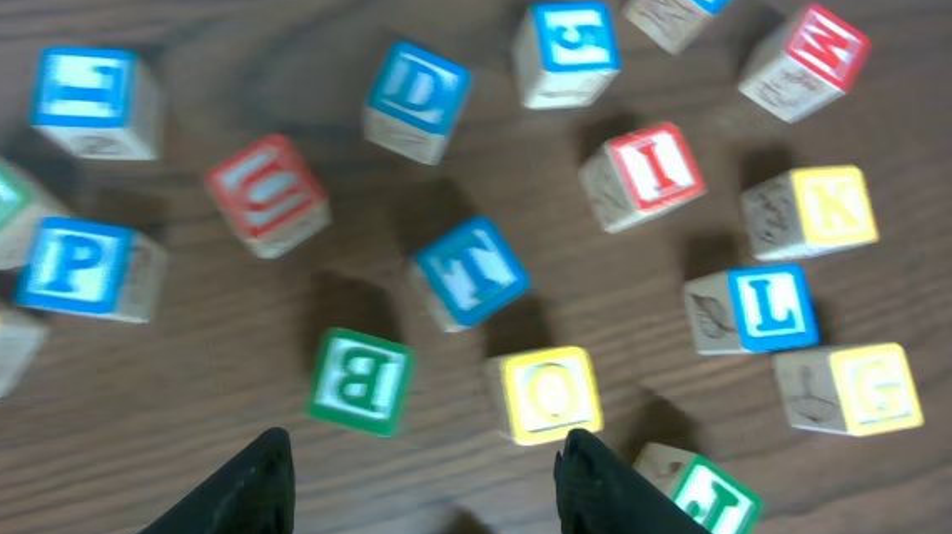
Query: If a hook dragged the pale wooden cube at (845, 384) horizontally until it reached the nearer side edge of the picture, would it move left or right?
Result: right
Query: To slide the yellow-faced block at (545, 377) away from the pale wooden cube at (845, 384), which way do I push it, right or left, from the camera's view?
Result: left
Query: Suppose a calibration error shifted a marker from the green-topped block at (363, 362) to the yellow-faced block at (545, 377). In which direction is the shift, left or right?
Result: right
